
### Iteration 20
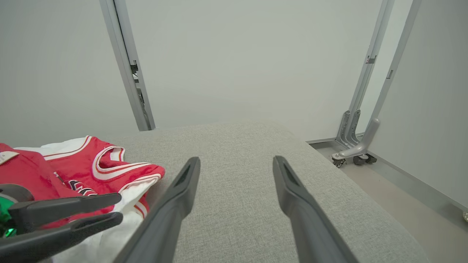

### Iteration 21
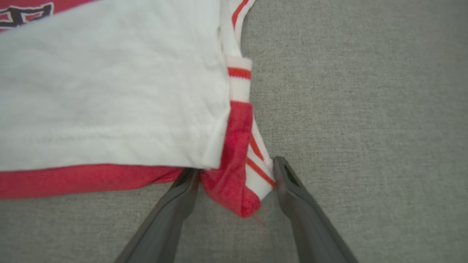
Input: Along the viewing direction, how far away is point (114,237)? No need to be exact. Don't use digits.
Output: Eighty-one millimetres.
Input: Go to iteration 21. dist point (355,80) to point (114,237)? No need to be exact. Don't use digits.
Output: One hundred fifty-seven millimetres.
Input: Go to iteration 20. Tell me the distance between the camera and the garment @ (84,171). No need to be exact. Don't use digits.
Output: Two hundred eighty-three millimetres.
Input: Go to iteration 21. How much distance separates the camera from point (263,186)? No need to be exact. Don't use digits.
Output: Eighty-eight millimetres.
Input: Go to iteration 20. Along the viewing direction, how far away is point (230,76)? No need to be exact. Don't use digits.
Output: Seven hundred ten millimetres.
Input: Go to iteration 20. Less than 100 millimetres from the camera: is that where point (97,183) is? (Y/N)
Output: N.
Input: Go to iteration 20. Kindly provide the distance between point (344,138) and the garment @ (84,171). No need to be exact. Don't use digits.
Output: One thousand one hundred sixty-one millimetres.
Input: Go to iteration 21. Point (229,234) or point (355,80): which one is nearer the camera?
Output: Point (229,234).
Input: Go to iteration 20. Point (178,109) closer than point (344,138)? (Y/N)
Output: Y.
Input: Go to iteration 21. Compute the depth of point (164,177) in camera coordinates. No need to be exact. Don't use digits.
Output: Ninety-one millimetres.
